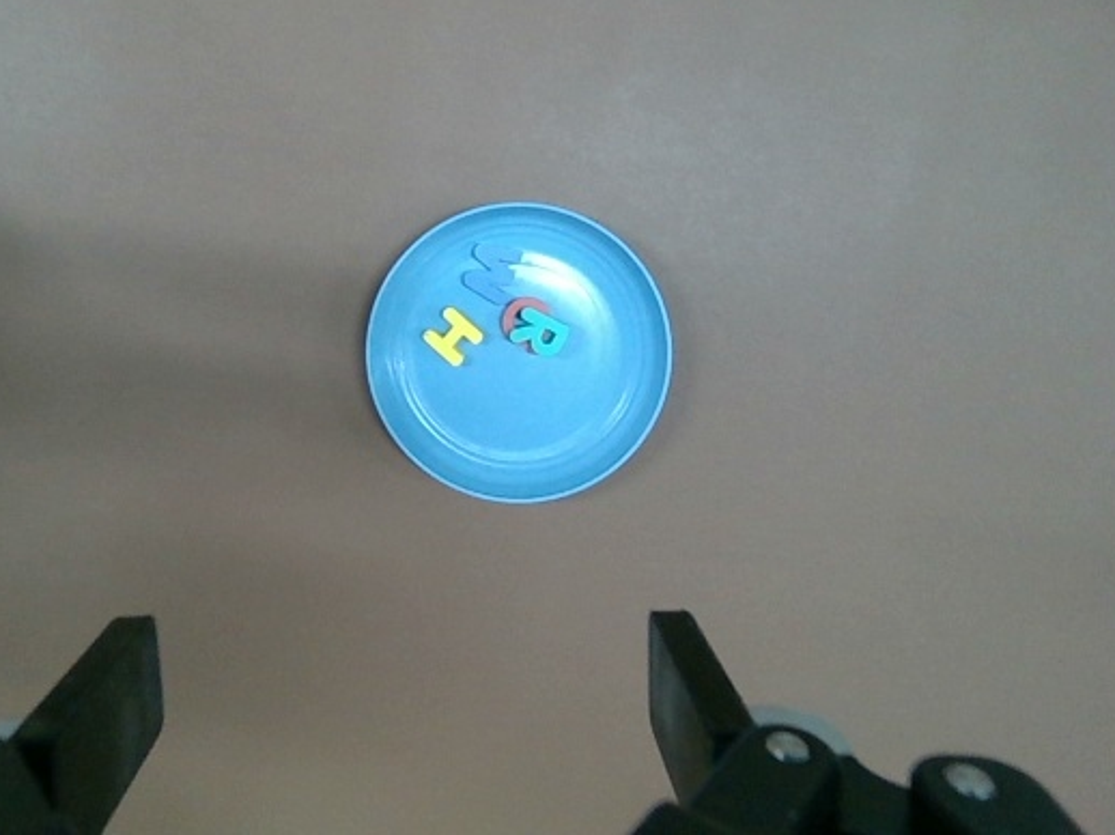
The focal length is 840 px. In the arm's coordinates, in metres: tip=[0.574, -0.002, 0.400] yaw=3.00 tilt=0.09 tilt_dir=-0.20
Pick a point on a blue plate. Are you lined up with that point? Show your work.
Blue plate: pixel (521, 330)
Spot straight below the gripper: (492, 345)
Gap right in the image ≈ 0.020 m
Gap up in the image ≈ 0.011 m
Image right, in the arm's axes = (cos(yaw), sin(yaw)) = (cos(3.00), sin(3.00)) = (-0.990, 0.141)
Image up, in the arm's axes = (-sin(yaw), cos(yaw)) = (-0.141, -0.990)
Move = gap right * image right + gap up * image up = 0.020 * (-0.990, 0.141) + 0.011 * (-0.141, -0.990) = (-0.021, -0.008) m
New position = tip + move = (0.574, -0.002) + (-0.021, -0.008) = (0.553, -0.010) m
Distance to move = sqrt((-0.021)^2 + (-0.008)^2) = 0.022 m
Lined up (within 0.02 m)? 0.022 >= 0.02, so no
